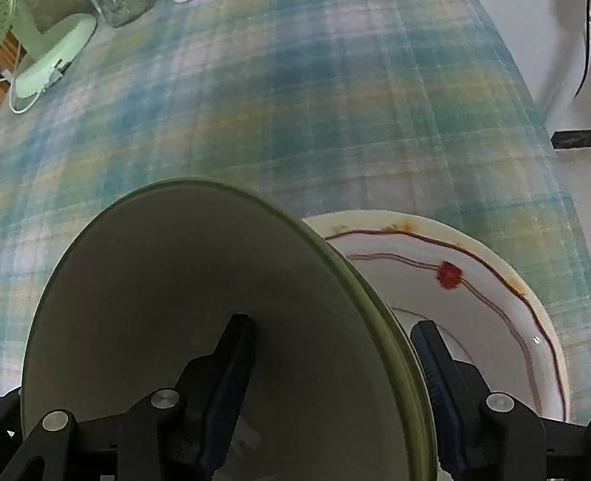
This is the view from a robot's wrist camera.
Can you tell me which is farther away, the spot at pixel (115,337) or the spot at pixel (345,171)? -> The spot at pixel (345,171), I'd say.
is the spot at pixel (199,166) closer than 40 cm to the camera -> yes
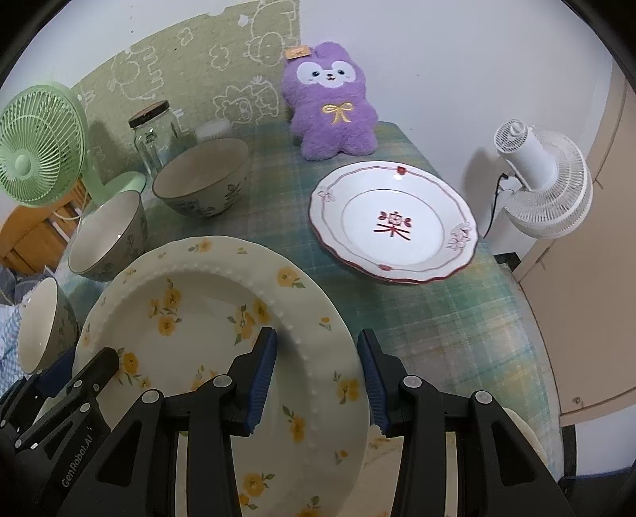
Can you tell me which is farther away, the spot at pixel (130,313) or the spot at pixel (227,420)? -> The spot at pixel (130,313), I'd say.
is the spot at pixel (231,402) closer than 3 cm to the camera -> no
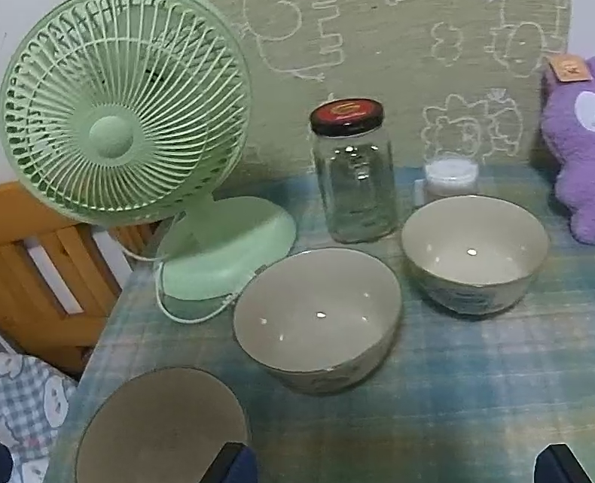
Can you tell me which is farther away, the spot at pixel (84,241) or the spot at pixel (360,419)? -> The spot at pixel (84,241), I'd say.
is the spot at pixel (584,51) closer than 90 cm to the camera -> yes
